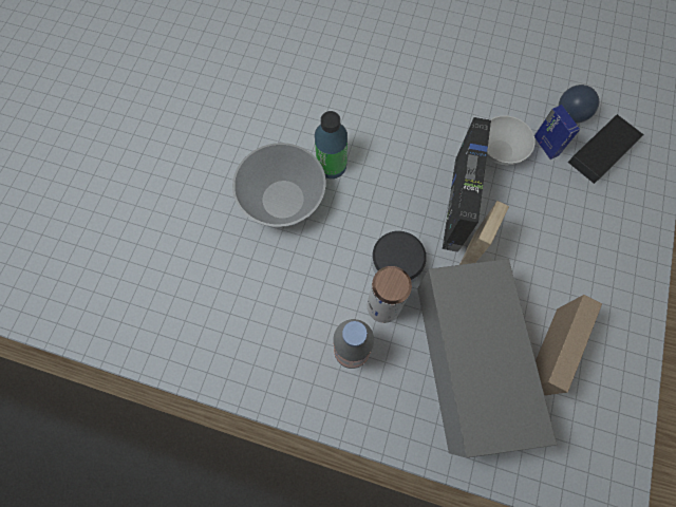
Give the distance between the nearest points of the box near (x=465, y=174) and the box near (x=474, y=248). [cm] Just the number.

1.0

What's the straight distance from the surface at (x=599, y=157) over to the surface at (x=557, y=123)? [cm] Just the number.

10.6

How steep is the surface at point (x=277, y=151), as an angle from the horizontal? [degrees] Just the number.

66

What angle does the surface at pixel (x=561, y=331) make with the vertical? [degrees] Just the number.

0

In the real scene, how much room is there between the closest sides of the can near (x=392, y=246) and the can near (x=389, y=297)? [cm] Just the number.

1.0

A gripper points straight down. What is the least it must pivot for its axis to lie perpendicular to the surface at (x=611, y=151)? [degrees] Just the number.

0

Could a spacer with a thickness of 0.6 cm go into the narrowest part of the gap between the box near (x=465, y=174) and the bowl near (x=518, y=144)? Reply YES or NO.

YES

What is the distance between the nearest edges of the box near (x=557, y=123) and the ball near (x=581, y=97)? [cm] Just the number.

3.5

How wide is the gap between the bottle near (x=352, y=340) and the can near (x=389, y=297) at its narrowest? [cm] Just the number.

3.1

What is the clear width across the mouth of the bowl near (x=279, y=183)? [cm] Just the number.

14.1

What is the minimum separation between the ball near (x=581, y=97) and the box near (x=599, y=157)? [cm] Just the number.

2.6

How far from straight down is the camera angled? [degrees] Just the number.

19

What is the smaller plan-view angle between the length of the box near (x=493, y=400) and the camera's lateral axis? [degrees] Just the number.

83

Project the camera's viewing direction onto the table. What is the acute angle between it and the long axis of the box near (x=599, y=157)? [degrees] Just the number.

47

